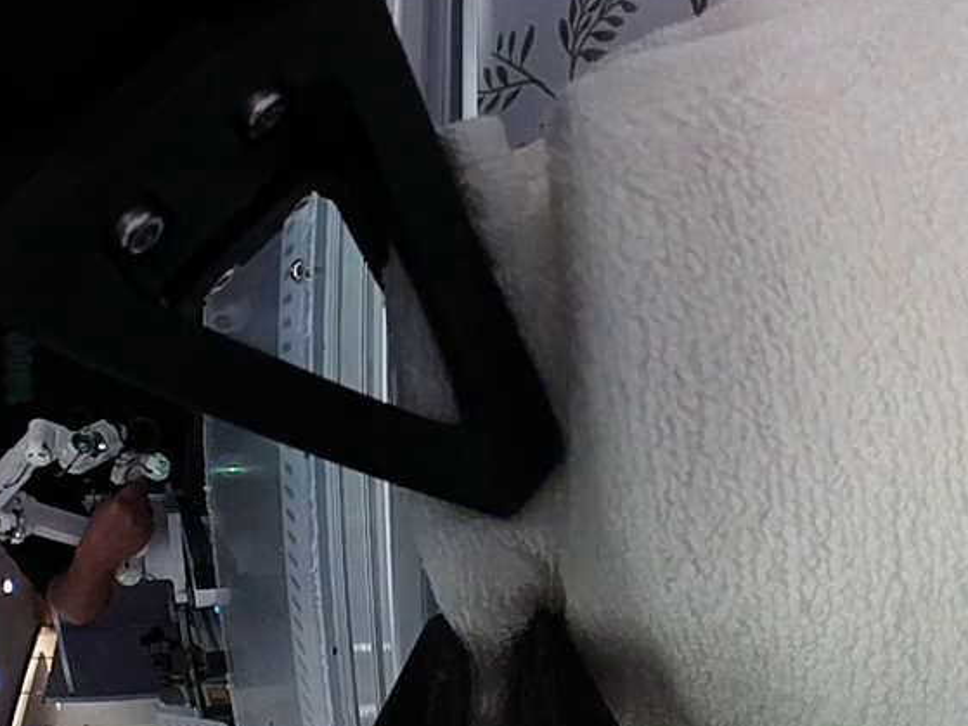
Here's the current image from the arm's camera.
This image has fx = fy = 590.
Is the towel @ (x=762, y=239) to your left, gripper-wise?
no
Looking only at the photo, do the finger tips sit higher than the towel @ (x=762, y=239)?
no
